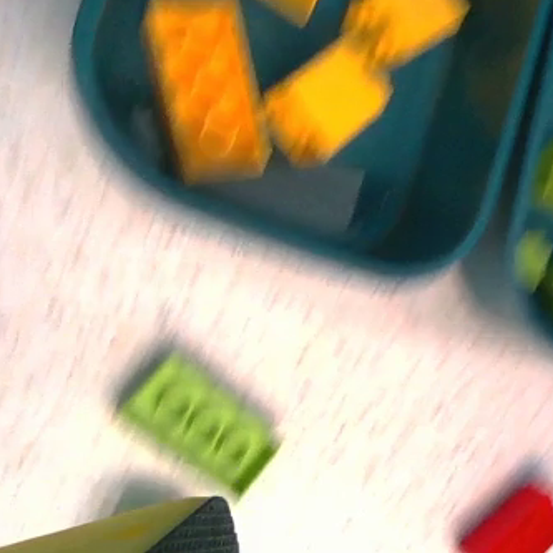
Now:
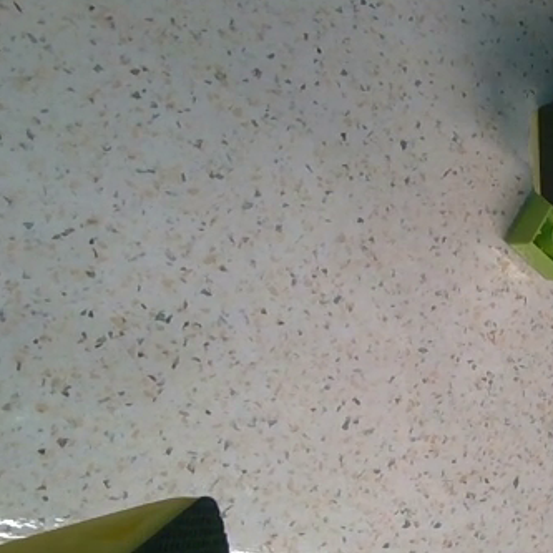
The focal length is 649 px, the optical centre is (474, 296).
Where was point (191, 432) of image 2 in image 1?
out of view
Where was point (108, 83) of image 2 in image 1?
out of view
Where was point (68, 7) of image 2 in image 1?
out of view
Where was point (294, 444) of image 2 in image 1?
out of view
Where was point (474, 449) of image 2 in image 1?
out of view
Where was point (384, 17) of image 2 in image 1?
out of view
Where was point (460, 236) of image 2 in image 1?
out of view
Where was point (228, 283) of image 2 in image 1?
out of view
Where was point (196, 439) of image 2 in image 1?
out of view
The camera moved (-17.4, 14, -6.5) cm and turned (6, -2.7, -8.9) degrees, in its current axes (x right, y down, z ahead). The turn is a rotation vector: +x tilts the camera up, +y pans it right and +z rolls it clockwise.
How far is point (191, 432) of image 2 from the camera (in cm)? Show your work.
In image 1: out of view, so can't triangulate
Estimated depth ≈ 24.4 cm
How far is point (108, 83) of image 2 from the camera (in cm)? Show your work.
In image 1: out of view, so can't triangulate
Estimated depth ≈ 22.4 cm
